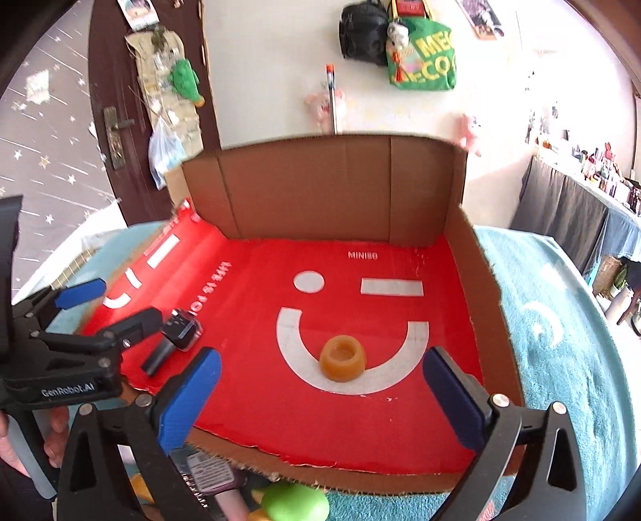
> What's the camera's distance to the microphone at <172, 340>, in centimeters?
19.6 centimeters.
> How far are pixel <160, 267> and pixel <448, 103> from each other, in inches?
53.0 inches.
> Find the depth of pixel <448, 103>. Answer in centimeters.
87.4 centimeters.
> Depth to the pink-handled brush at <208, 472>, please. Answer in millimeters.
110 millimeters.
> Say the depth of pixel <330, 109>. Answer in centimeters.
95.4 centimeters.
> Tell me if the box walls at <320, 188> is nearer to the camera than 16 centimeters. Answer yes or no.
No.
